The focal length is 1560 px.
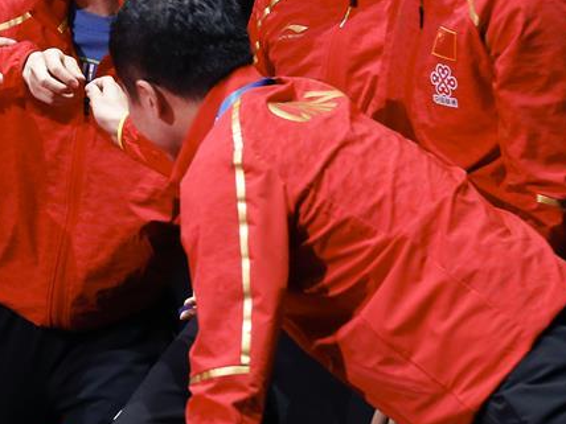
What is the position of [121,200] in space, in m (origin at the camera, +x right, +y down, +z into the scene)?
(-0.34, -0.02, 3.29)

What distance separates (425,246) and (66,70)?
0.98 metres

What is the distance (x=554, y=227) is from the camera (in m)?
2.72

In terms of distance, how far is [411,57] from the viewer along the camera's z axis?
9.78 feet

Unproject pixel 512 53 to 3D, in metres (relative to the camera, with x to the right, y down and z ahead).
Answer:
(0.39, -0.27, 2.69)

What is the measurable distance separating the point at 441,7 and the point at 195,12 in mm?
469

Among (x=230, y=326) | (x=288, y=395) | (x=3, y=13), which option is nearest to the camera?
(x=230, y=326)

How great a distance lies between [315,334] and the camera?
104 inches

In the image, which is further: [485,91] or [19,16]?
[19,16]

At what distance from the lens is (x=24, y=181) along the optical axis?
3.32 metres

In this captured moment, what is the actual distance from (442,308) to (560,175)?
1.27 feet

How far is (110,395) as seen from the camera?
331 cm

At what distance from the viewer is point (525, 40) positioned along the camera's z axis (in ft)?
8.78

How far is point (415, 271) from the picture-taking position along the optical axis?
2.47 metres

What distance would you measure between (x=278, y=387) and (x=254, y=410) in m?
0.54

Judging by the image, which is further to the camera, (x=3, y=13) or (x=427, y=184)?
(x=3, y=13)

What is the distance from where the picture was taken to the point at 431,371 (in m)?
2.48

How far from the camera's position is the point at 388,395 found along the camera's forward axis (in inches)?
99.7

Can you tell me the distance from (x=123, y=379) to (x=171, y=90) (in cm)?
86

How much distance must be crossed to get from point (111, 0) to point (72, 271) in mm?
614

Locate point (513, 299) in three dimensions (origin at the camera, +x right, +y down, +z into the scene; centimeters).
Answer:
(36, 14, 248)

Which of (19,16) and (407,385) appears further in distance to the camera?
(19,16)

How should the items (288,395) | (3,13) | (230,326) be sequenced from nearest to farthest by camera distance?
(230,326) → (288,395) → (3,13)
